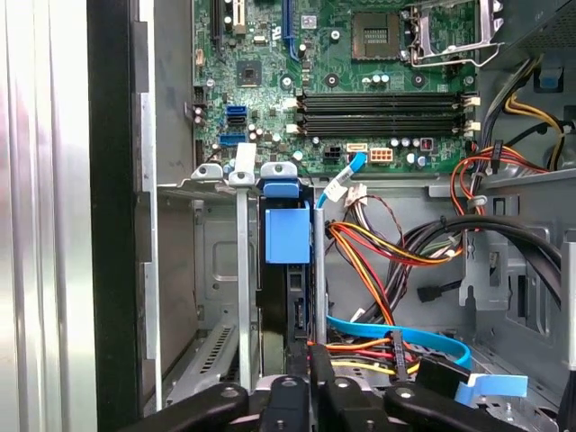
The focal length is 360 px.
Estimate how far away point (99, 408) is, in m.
0.16
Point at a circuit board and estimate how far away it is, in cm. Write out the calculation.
Position in the image: (255, 71)
Edges: (194, 87), (474, 87)
Apparent size = 474 - 194 = 280 px
Actual size ≈ 24.3 cm
Depth = focal length × actual size / apparent size = 360 × 24.3 / 280 = 31.2 cm
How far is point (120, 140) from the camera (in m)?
0.15
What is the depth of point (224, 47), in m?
0.31
